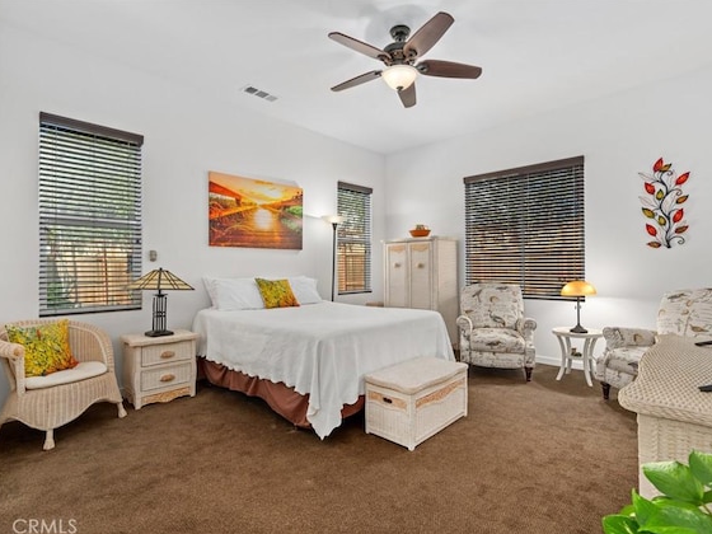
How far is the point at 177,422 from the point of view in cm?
294

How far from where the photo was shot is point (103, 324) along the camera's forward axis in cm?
349

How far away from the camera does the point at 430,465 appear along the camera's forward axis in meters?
2.22

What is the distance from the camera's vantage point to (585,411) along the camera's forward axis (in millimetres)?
3004

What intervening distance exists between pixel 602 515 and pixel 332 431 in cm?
158

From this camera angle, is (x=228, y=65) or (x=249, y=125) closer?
(x=228, y=65)

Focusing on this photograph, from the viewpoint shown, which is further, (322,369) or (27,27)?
(27,27)

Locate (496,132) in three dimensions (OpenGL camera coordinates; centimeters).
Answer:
(176, 167, -491)

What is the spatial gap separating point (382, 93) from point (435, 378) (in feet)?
9.46

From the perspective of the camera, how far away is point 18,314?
310cm

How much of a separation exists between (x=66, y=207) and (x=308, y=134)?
2.78 metres

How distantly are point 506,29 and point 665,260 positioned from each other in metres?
2.59

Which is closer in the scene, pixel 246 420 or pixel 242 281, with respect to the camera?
pixel 246 420

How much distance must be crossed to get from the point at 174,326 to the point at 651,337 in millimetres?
4230

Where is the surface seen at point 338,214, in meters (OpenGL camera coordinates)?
(-0.23, 0.73, -5.53)

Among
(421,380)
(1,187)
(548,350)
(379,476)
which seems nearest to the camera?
(379,476)

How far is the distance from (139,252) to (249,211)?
1226mm

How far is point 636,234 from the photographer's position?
3.84 meters

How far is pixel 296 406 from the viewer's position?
2716 mm

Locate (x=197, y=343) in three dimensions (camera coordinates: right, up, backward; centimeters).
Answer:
(-146, -71, -377)

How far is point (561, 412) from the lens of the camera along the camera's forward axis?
9.83 ft

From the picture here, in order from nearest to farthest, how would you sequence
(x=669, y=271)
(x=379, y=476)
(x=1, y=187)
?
(x=379, y=476)
(x=1, y=187)
(x=669, y=271)

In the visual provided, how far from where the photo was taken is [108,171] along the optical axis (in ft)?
11.7
